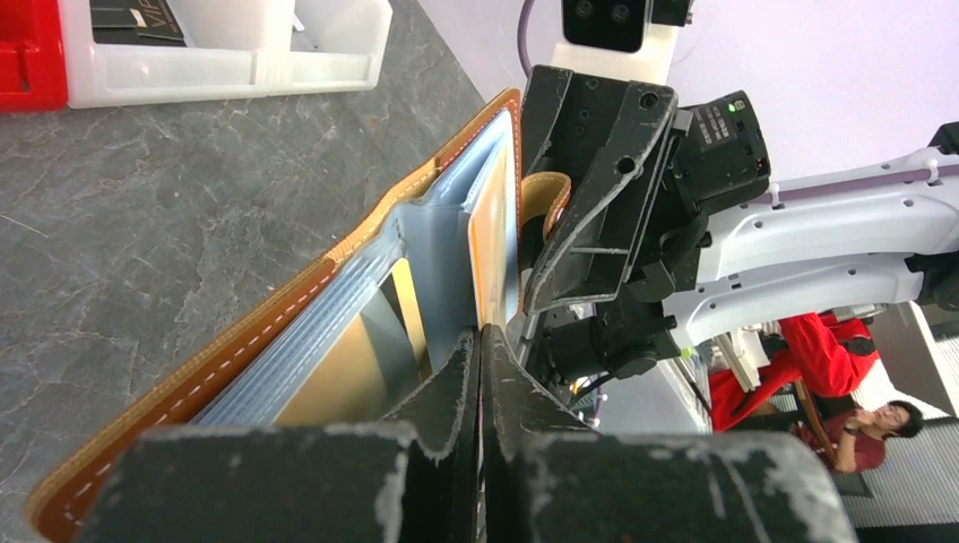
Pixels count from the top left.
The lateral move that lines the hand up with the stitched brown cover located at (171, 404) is 2 in to the left.
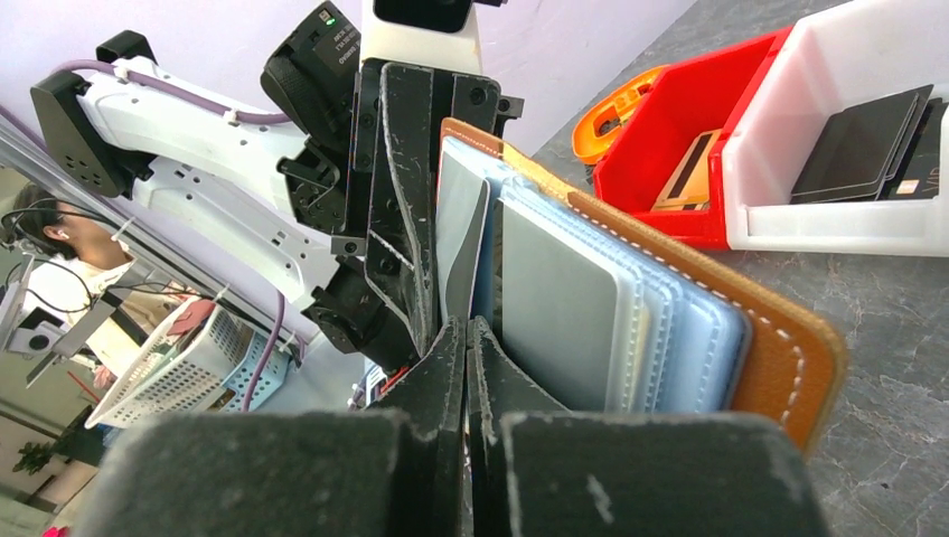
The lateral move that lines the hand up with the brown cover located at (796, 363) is 2 in to the right.
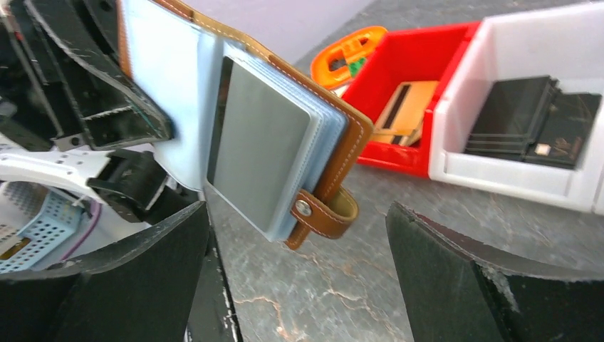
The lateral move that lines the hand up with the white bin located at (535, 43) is 9 in to the right.
